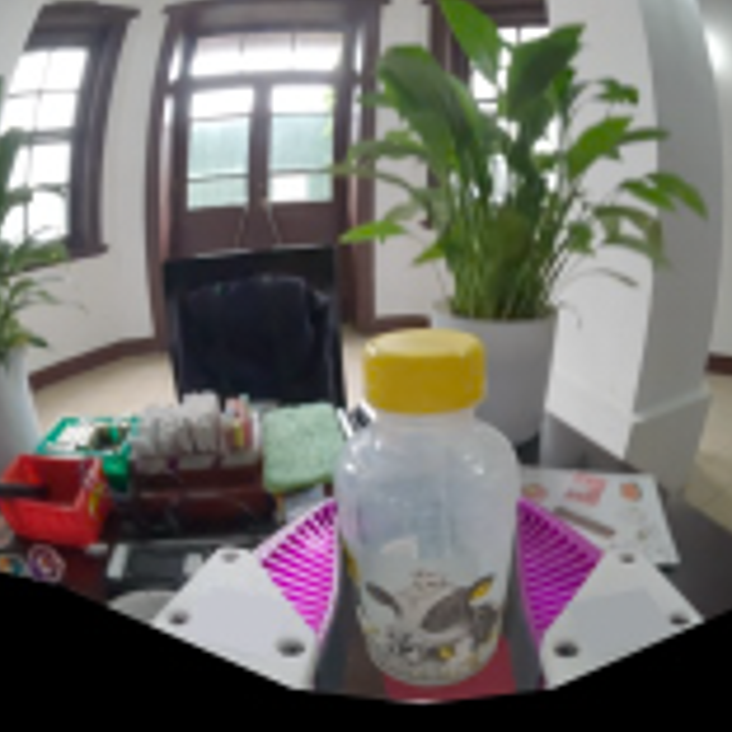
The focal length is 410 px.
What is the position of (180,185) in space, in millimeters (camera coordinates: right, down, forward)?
(-1601, -1442, 2933)

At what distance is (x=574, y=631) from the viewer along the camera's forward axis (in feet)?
0.210

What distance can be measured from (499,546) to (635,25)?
130.3 cm

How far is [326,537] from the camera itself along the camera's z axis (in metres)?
0.118

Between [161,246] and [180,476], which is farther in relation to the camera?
[161,246]

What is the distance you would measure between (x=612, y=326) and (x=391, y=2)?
3152 mm

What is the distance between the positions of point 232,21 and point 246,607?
12.684 feet

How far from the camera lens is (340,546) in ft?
0.371

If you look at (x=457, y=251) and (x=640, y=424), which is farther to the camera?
(x=640, y=424)

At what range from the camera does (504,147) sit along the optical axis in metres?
0.430

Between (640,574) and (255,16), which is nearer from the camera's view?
(640,574)

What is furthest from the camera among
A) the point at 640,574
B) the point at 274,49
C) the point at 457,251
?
the point at 274,49

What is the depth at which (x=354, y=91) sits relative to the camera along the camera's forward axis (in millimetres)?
2791

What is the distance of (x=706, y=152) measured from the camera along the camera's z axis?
0.768 meters

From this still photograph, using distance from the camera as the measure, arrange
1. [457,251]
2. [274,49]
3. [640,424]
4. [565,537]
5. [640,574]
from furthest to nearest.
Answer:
1. [274,49]
2. [640,424]
3. [457,251]
4. [565,537]
5. [640,574]

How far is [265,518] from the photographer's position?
0.364 m

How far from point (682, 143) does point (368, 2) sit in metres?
2.901

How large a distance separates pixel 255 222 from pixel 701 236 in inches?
122.62

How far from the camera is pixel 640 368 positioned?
960mm

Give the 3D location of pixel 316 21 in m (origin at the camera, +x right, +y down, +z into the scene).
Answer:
(-0.555, -2.887, 2.547)

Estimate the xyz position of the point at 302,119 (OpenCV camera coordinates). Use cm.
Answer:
(-59.3, -201.2, 294.7)

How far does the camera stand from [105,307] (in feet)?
9.063

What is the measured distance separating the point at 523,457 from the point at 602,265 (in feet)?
2.913
